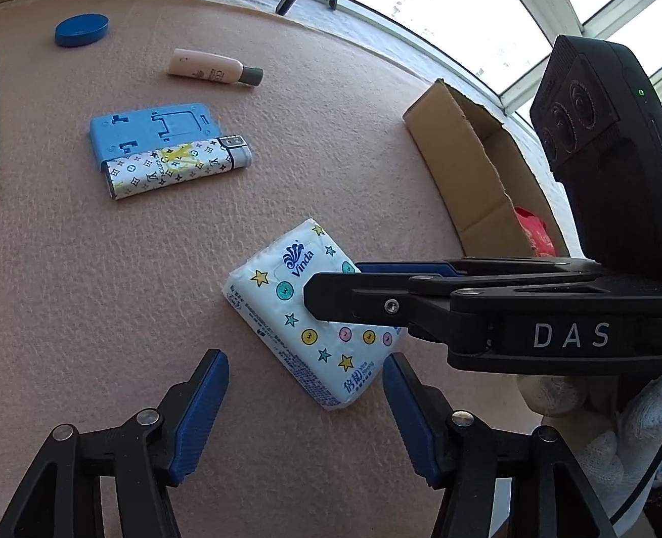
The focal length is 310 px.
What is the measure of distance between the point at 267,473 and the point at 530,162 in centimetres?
94.1

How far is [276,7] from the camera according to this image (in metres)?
0.305

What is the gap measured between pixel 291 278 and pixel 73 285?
9.8 cm

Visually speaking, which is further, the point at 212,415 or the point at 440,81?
the point at 440,81

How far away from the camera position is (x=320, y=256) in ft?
0.459

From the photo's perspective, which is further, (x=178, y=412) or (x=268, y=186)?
(x=268, y=186)

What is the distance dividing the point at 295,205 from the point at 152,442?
0.488 feet

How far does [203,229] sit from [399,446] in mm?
159

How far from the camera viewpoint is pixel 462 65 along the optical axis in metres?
0.689

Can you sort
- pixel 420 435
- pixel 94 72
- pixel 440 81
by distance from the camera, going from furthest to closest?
pixel 440 81
pixel 94 72
pixel 420 435

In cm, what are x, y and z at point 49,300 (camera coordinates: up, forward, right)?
(-1.3, 9.1, -11.8)

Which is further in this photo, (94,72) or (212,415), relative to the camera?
(94,72)

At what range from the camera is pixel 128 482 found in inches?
1.75

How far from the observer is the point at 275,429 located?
0.411 feet

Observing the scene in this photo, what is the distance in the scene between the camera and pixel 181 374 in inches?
4.49

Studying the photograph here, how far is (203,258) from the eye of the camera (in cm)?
14.0

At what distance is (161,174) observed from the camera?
0.436ft

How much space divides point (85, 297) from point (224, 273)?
0.068 metres

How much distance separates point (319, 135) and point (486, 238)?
16.0 centimetres

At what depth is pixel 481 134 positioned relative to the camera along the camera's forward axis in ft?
1.206

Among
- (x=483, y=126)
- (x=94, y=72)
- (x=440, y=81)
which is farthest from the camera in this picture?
(x=483, y=126)

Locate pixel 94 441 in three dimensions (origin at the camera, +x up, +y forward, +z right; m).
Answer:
(-0.047, 0.057, -0.064)

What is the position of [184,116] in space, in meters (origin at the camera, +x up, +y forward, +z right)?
(0.095, 0.159, -0.088)
